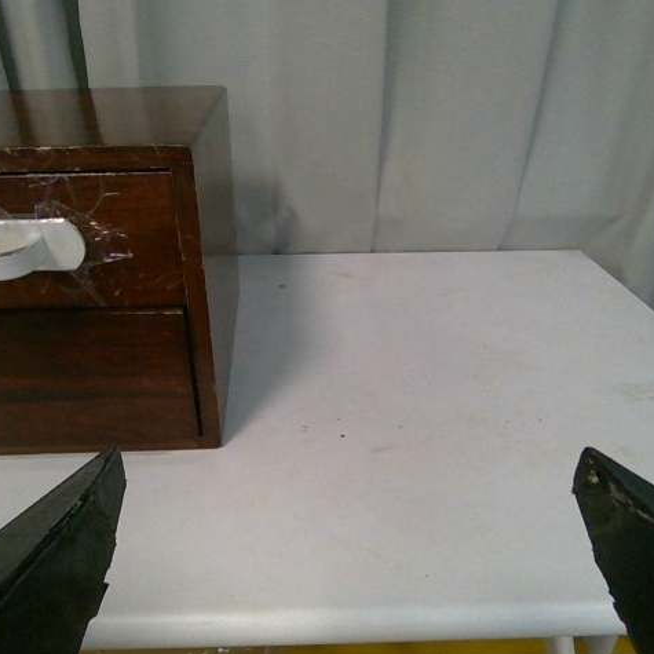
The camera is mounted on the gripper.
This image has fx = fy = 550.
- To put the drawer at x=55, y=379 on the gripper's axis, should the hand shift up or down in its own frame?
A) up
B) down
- B) down
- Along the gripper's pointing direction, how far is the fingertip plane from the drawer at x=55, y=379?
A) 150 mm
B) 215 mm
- B) 215 mm
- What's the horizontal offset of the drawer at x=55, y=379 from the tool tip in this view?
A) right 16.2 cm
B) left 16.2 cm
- B) left 16.2 cm
